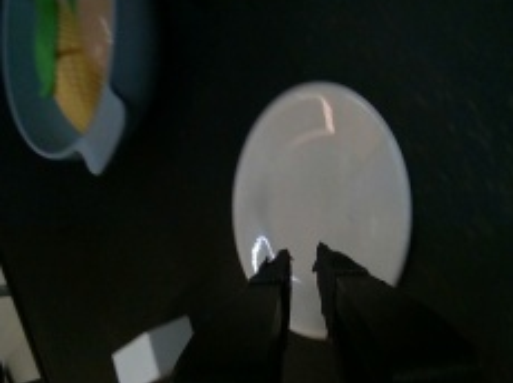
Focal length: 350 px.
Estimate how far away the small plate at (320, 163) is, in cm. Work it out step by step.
Actual span ≈ 10.2 cm
Opposite edges: (240, 264), (396, 144)
Span in the image = √((396 - 240)² + (264 - 144)²) = 197 px
Distance from the camera = focal length × actual span / span in the image = 350 × 10.2 / 197 = 18.1 cm
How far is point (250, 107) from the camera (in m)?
0.212
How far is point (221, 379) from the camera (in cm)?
7.1
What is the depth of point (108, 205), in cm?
27.8
